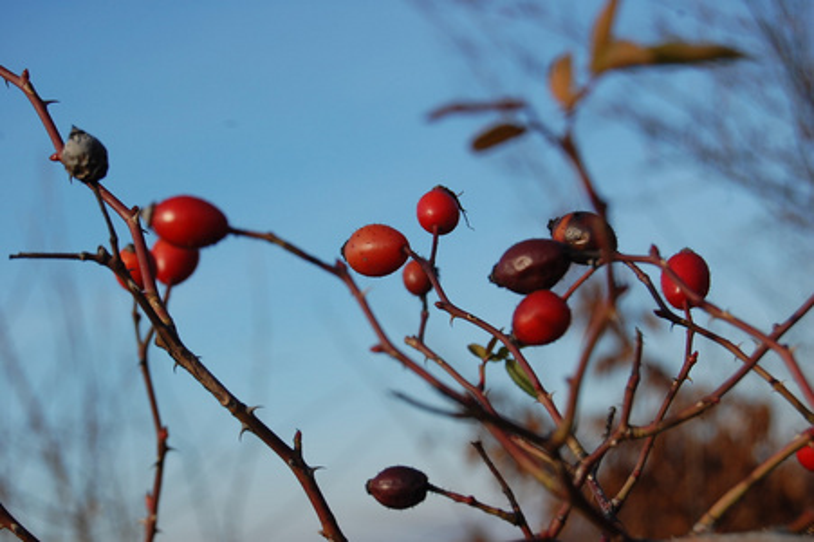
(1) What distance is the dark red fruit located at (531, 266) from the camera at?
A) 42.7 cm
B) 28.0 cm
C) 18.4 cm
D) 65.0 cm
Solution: B
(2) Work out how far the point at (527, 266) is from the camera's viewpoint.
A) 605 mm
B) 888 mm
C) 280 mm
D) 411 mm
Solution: C
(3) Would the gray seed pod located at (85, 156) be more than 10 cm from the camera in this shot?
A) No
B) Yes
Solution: B
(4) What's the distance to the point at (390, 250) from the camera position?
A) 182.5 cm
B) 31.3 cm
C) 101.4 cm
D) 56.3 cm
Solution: B
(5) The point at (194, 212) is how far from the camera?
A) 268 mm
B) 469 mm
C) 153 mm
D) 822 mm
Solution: A
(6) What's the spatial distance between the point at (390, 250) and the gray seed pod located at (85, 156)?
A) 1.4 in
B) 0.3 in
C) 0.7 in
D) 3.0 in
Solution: D
